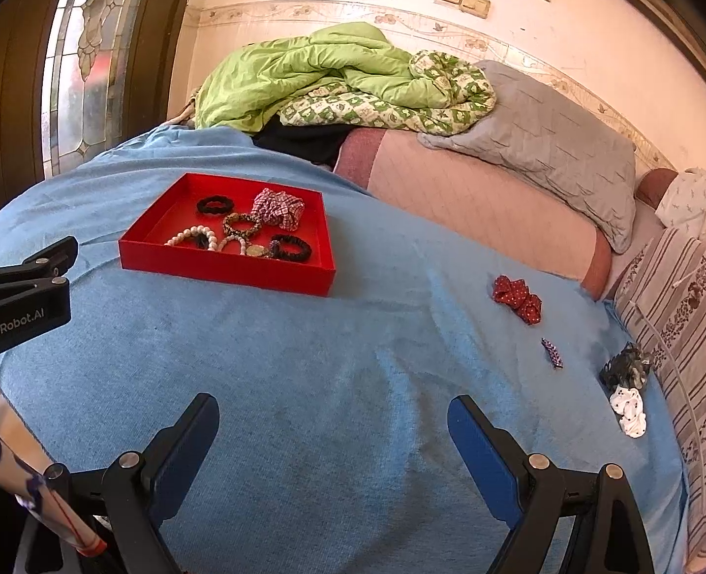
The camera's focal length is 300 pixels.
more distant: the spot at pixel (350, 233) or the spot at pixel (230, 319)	The spot at pixel (350, 233).
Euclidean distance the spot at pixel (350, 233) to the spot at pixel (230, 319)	26.6 cm.
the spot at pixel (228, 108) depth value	64.8 cm.
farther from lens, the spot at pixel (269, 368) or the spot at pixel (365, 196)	The spot at pixel (365, 196).
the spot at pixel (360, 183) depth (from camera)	71.2 cm.
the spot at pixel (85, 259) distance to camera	24.4 cm.
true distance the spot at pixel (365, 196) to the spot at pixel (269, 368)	51.9 cm.
